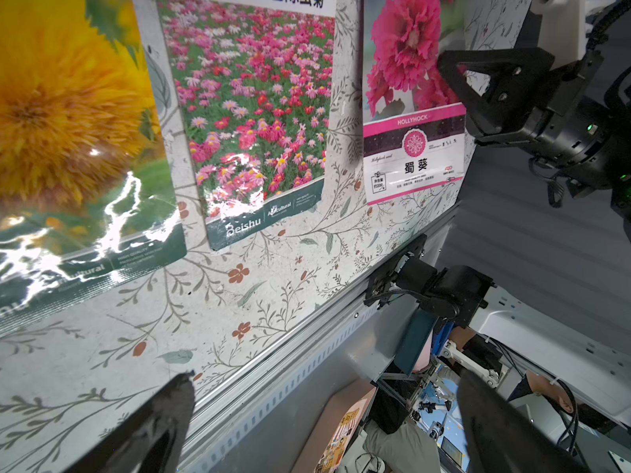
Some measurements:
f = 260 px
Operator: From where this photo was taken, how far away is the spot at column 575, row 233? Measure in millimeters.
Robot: About 545mm.
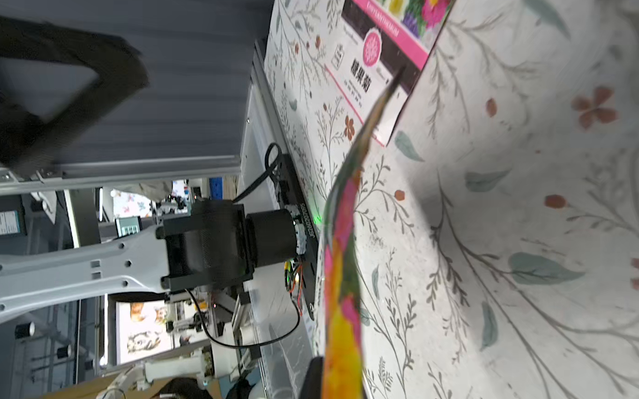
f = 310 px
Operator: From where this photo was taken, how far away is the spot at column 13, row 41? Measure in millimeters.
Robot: About 88mm.
